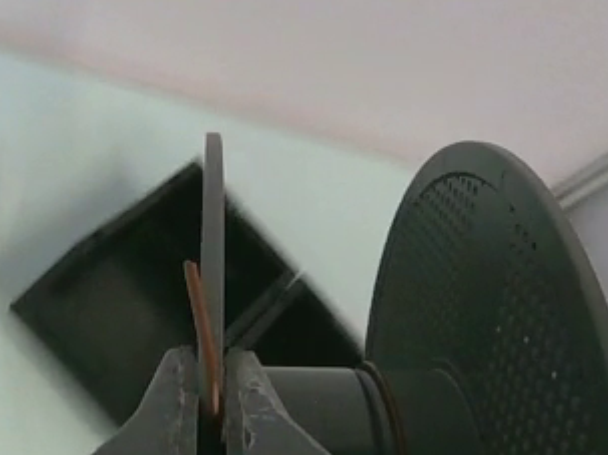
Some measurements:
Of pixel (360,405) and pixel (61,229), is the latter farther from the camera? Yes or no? yes
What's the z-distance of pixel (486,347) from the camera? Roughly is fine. 175mm
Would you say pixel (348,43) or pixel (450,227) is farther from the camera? pixel (348,43)
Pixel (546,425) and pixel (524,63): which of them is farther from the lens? pixel (524,63)
